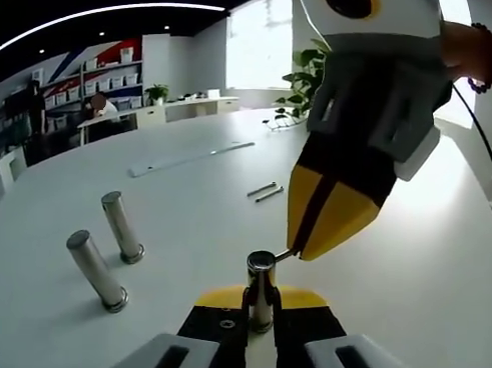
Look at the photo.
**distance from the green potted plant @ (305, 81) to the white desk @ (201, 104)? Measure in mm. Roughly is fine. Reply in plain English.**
Straight line: 3270 millimetres.

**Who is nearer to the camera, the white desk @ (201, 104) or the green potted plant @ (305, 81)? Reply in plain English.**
It's the green potted plant.

